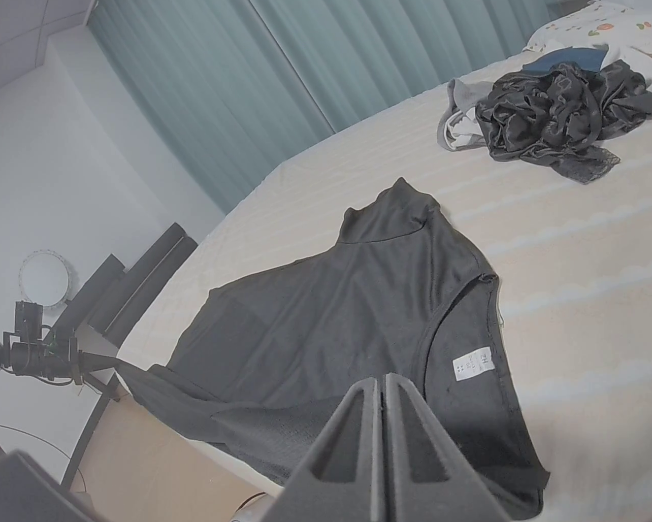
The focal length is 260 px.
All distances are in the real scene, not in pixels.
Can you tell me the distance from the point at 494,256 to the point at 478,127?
28.3cm

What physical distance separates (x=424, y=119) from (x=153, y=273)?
8.008 ft

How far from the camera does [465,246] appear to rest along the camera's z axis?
0.841ft

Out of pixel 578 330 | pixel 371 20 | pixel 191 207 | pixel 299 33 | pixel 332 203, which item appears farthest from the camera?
pixel 191 207

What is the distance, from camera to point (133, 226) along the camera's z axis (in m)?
2.206

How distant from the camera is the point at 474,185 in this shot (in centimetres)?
33.5

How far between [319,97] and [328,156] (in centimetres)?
85.7

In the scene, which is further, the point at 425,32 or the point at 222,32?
the point at 222,32

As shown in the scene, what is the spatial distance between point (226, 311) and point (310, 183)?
51.5cm

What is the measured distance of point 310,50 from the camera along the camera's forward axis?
1.370 m

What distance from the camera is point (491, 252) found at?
240 mm

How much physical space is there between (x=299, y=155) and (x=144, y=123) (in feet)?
6.354

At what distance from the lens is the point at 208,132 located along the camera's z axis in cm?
209.3

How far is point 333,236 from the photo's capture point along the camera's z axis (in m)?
0.480

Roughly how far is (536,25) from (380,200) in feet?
5.079

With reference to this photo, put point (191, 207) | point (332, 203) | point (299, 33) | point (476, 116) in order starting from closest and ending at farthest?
point (476, 116), point (332, 203), point (299, 33), point (191, 207)

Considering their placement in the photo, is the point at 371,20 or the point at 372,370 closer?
the point at 372,370

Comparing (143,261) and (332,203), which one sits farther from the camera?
(143,261)

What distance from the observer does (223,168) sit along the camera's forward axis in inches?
92.47

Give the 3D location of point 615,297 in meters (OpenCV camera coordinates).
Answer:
(0.217, 0.033, 0.125)

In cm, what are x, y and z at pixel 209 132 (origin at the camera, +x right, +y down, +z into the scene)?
(-104.9, -108.7, 208.7)

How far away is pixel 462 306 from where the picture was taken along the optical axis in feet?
0.721

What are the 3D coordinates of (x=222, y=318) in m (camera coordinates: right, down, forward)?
(-0.206, 0.112, 0.508)
